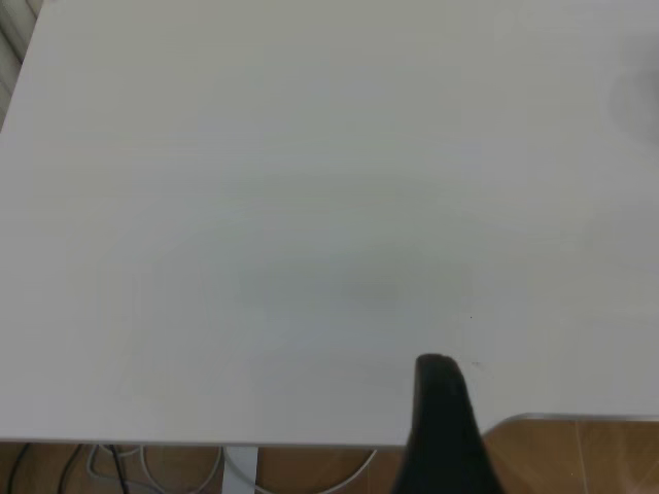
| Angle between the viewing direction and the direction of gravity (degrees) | 27° |
